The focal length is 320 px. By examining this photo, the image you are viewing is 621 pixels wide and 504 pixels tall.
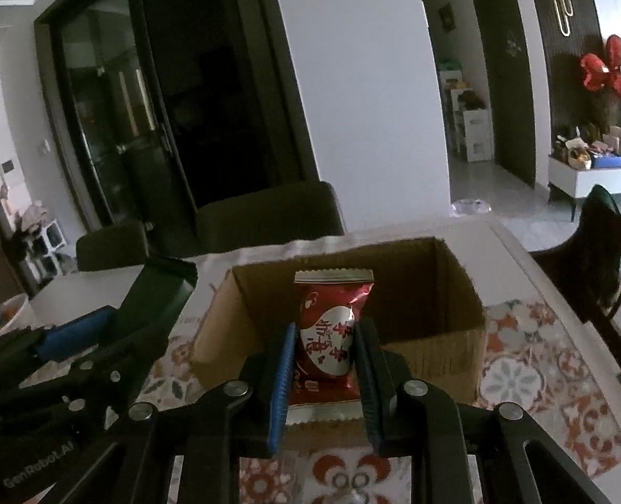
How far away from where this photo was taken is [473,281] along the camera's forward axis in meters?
0.460

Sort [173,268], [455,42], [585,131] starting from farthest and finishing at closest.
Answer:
[455,42]
[585,131]
[173,268]

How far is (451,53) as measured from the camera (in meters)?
3.281

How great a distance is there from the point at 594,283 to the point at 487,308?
332 millimetres

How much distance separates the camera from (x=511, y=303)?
0.392m

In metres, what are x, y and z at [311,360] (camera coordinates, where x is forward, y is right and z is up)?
(0.116, 0.000, -0.041)

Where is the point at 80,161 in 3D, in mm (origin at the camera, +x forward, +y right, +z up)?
(1598, -1482, 557)

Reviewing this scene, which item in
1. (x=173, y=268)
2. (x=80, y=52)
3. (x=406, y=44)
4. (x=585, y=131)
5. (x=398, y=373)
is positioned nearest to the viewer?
(x=398, y=373)

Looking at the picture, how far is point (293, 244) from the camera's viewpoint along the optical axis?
0.715 m

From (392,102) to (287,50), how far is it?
504mm

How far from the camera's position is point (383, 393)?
77 mm

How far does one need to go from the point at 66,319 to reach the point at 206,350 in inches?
27.03

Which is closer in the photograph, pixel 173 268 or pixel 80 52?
pixel 173 268

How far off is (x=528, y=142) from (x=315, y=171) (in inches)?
83.18

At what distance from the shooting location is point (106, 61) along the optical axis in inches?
51.49

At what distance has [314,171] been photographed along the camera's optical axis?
1.419 meters

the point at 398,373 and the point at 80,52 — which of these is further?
the point at 80,52

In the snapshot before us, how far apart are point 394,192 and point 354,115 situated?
0.401 metres

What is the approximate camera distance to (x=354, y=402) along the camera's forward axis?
11.5 cm

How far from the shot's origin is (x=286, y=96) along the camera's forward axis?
127.7cm

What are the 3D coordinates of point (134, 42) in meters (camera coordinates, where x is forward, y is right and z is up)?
(1.258, -0.973, 1.115)

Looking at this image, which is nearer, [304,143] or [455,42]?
[304,143]

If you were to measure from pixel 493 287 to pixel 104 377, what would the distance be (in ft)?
1.603
